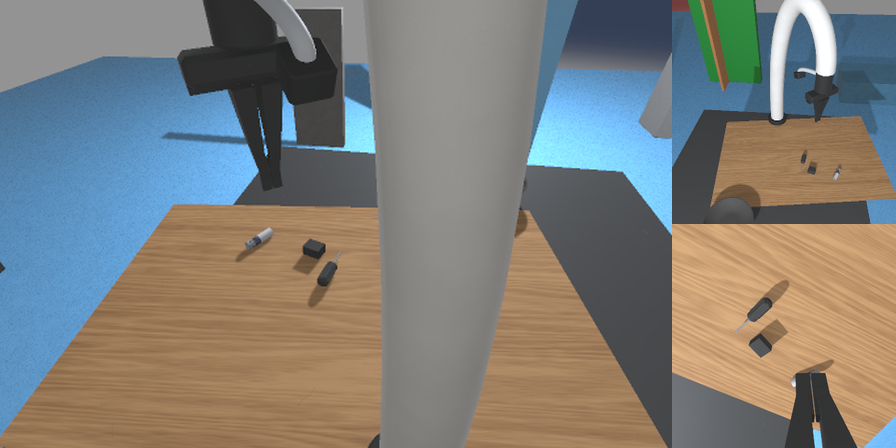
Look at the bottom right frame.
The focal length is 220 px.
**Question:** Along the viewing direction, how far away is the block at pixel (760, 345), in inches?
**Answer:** 13.7

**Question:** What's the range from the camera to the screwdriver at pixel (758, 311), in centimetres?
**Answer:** 32.0

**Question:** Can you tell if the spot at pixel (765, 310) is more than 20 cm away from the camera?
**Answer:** yes

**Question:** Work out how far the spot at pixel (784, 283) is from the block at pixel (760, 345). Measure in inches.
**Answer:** 4.0

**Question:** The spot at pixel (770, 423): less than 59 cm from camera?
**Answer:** yes

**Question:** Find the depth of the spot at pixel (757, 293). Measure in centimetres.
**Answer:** 32.5

